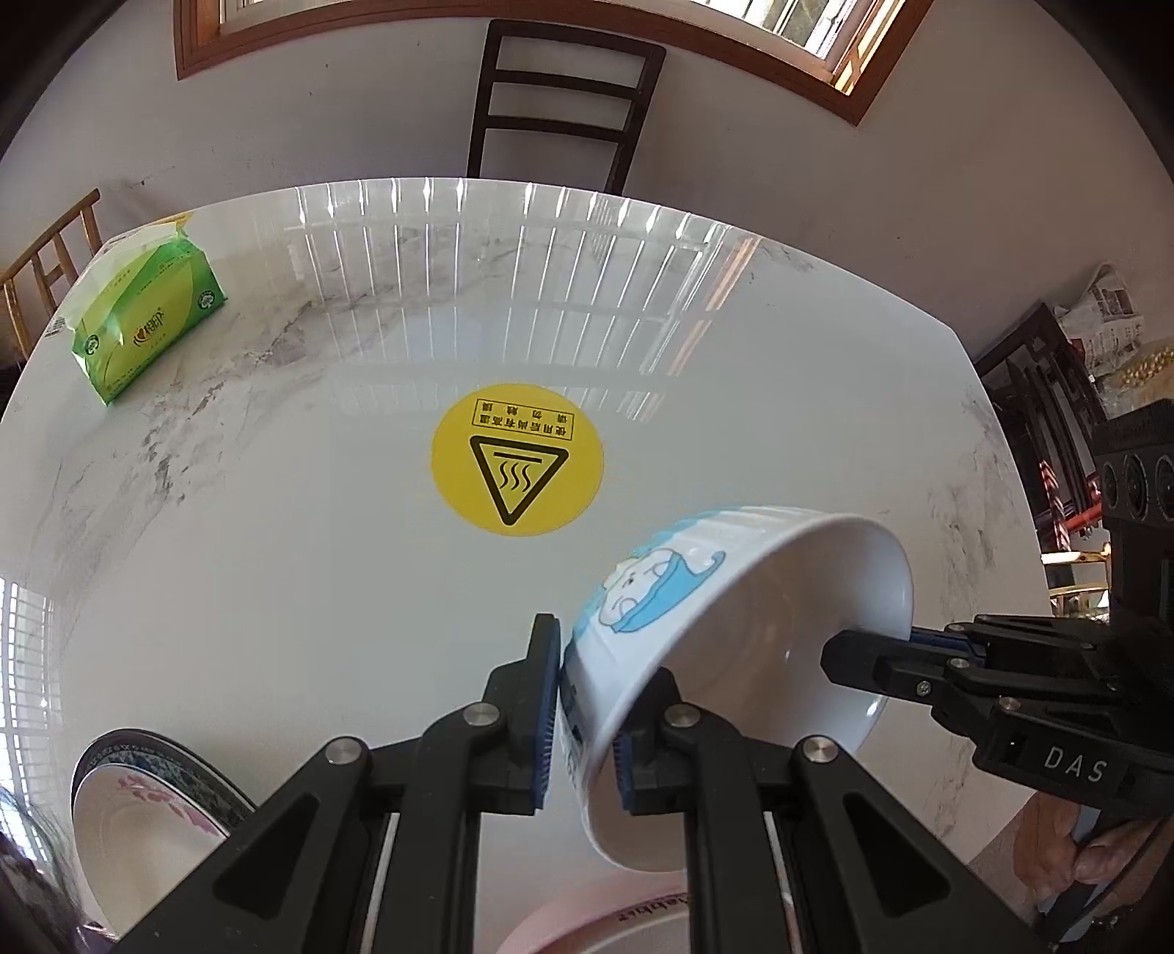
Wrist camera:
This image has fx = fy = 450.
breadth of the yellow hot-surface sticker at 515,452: 9.8 cm
